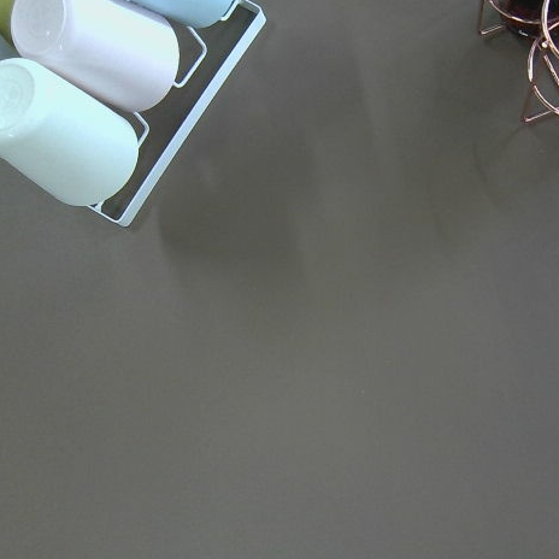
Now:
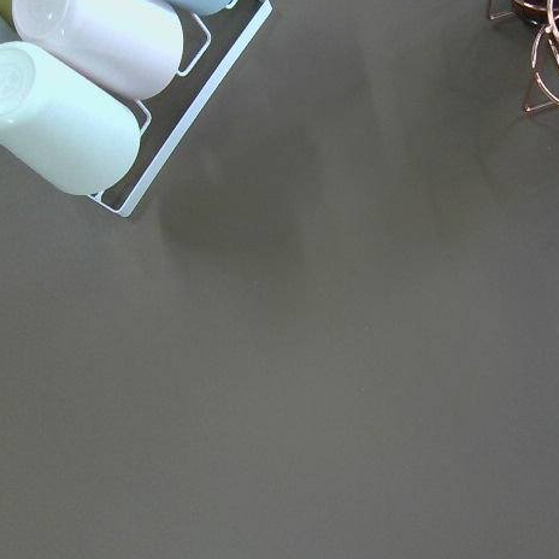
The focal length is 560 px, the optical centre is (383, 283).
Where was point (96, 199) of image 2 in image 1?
[97, 209]
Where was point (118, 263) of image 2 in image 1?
[119, 273]
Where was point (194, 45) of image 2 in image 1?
[190, 56]
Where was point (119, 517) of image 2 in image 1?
[125, 525]
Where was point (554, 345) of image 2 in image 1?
[553, 346]
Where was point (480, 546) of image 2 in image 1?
[483, 548]
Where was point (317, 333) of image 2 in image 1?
[317, 338]
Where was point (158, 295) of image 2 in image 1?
[159, 304]
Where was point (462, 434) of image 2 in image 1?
[463, 436]
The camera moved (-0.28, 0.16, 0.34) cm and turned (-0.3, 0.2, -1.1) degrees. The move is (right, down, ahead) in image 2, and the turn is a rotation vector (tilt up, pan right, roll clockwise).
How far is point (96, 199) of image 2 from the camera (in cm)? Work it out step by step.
Match in image 1: (97, 209)
Lens distortion: small
Without the rotation = (97, 209) rotated by (0.3, -0.2, 1.1) degrees = (96, 200)
Parallax in y = 200 − 199 = 1 px, too small to triangulate
Estimated depth ≈ 47.6 cm
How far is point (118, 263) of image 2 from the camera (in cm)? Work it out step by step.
Match in image 1: (119, 273)
Lens distortion: small
Without the rotation = (119, 273) rotated by (0.3, -0.2, 1.1) degrees = (117, 265)
Parallax in y = 265 − 263 = 2 px, too small to triangulate
Estimated depth ≈ 47.2 cm
